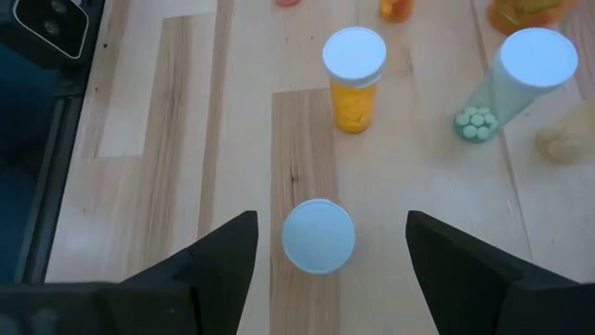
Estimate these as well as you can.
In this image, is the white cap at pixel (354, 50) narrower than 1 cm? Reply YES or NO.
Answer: NO
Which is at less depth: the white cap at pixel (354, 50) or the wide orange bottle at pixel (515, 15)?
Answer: the white cap
